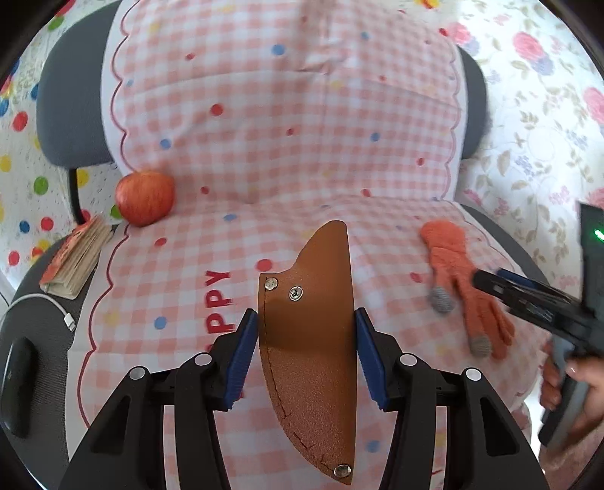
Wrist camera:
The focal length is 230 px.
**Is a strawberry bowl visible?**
No.

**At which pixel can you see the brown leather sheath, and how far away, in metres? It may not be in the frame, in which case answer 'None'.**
(312, 340), 0.109 meters

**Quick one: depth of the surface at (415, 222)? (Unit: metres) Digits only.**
0.315

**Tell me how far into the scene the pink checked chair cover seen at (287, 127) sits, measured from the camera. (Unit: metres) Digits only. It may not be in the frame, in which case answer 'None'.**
0.258

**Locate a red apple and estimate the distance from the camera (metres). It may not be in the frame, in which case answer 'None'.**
(146, 197), 0.217 meters

